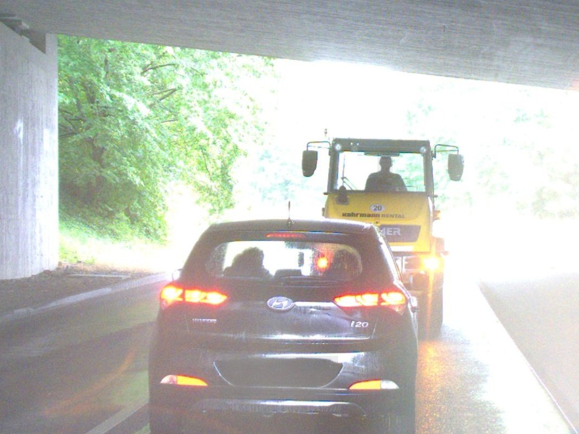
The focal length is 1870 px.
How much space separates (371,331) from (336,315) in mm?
257

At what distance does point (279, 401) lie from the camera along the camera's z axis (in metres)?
11.2

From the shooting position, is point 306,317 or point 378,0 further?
point 378,0

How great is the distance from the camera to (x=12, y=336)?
853 inches

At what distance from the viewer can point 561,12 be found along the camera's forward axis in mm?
34873

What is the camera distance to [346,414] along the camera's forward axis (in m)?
11.2

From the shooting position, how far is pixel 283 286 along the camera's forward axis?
11331 mm

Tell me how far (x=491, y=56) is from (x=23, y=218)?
1151cm

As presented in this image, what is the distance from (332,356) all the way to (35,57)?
26373 mm

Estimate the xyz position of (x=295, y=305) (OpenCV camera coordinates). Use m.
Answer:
(0.03, 0.53, 11.28)

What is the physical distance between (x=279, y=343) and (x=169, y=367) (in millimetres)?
684

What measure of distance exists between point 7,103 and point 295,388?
23948 millimetres

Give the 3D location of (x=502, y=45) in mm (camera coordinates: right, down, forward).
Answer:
(4487, -3593, 39417)

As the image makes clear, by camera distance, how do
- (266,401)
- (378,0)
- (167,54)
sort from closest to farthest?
(266,401) → (378,0) → (167,54)

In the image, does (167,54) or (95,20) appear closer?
(95,20)

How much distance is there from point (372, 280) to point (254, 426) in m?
1.12

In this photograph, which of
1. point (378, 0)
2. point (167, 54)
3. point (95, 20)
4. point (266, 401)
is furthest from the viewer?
point (167, 54)

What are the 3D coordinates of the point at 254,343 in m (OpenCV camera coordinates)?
(-0.21, 0.75, 11.27)

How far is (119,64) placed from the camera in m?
45.3

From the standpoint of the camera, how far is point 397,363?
11208mm

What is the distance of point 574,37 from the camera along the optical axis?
3793 cm

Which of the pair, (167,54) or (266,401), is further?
(167,54)

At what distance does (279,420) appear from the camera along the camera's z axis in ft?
36.7
